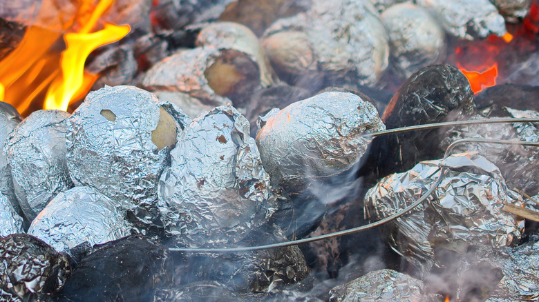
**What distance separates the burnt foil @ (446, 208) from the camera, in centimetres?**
26.1

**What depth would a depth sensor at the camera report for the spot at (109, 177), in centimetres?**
26.1

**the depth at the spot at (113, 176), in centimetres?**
26.0

